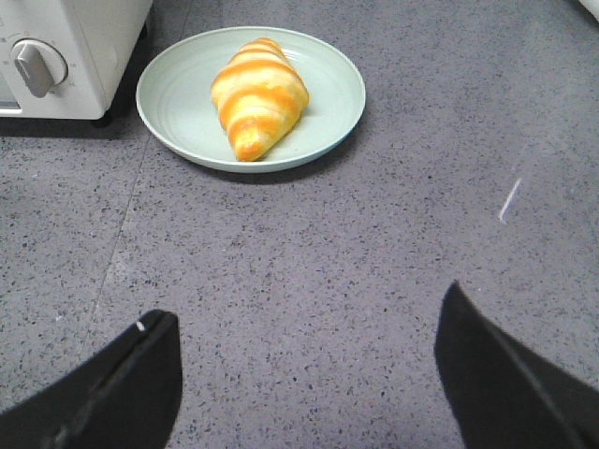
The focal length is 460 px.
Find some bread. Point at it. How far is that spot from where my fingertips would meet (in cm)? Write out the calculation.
Where the fingertips would meet: pixel (308, 340), depth ~ 11.7 cm
Bread: pixel (260, 97), depth ~ 36.7 cm
Ahead = object depth - fingertip depth = 36.7 - 11.7 = 25.0 cm
Right of the fingertips ~ -3.2 cm
Down from the fingertips ~ -12.4 cm
Total distance = sqrt(ahead**2 + right**2 + down**2) = sqrt(25.0**2 + (-3.2)**2 + (-12.4)**2) = 28.1 cm
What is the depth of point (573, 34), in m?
0.531
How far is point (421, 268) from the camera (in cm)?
32.1
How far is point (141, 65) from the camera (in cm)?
46.3
